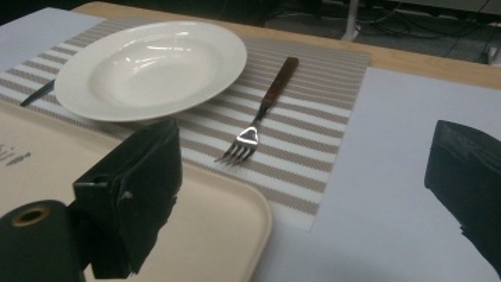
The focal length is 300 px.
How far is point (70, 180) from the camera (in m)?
0.265
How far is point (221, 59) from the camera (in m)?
0.371
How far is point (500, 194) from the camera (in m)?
0.067
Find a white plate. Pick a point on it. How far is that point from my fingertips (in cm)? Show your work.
Where the fingertips would meet: at (297, 137), depth ≈ 11.2 cm
White plate: at (147, 73), depth ≈ 38.3 cm
Ahead = object depth − fingertip depth = 38.3 − 11.2 = 27.1 cm
Right of the fingertips ≈ -16.8 cm
Down from the fingertips ≈ -6.5 cm
Straight-line distance = √(ahead² + right² + down²) = √(27.1² + (-16.8)² + (-6.5)²) = 32.5 cm
